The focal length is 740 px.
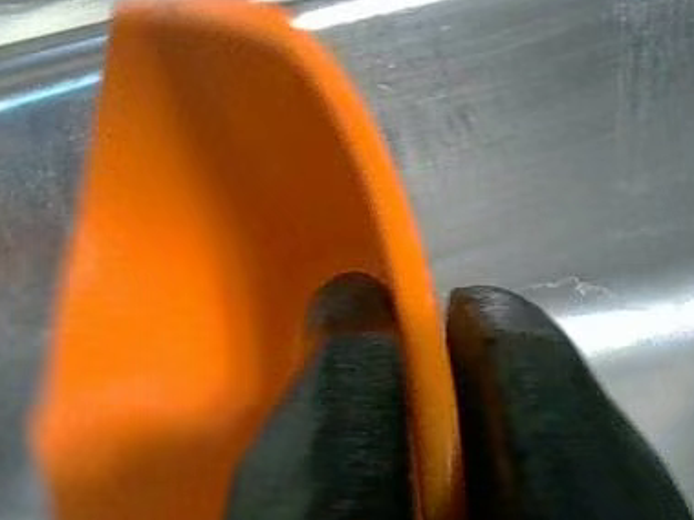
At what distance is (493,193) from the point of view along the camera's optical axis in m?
0.309

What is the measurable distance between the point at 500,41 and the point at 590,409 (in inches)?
9.16

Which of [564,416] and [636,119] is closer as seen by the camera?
[564,416]

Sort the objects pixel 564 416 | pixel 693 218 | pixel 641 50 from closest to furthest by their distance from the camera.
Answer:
pixel 564 416 < pixel 641 50 < pixel 693 218

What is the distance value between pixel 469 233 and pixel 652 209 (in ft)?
0.283

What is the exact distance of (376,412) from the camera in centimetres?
6.5

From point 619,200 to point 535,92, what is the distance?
0.071 meters

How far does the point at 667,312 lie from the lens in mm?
345

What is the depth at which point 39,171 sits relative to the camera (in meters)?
0.257

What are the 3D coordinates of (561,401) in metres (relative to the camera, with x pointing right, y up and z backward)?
(0.019, -0.013, -0.066)

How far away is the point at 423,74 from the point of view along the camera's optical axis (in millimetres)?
276

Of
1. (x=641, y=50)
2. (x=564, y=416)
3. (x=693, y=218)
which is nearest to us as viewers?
(x=564, y=416)

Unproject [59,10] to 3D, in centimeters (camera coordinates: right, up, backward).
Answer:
(-11.9, 10.4, -30.4)

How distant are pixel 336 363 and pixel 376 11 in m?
0.217

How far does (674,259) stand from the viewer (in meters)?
0.342

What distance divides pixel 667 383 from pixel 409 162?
0.163 meters

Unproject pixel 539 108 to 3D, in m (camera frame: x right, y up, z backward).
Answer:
(0.077, 0.061, -0.291)

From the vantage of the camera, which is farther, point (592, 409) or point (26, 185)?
point (26, 185)

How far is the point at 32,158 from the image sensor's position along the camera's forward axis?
0.254 meters

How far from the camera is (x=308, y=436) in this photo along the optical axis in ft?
0.208

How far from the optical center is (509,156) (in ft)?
0.986

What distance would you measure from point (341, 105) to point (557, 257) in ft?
0.860

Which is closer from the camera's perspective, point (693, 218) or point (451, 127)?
point (451, 127)
